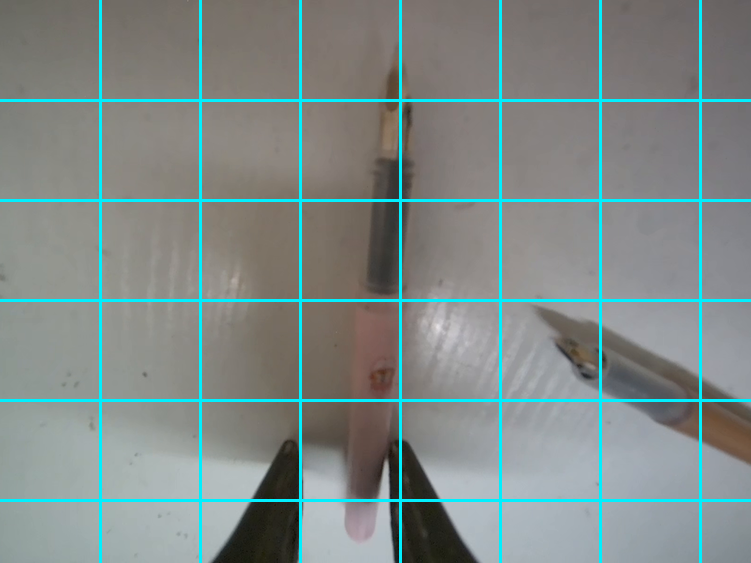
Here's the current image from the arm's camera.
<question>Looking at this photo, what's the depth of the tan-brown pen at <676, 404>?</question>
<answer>approx. 8.1 cm</answer>
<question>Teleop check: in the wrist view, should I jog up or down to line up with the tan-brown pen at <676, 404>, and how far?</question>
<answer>up 2.5 cm</answer>
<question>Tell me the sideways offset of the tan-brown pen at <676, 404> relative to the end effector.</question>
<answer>right 8.6 cm</answer>
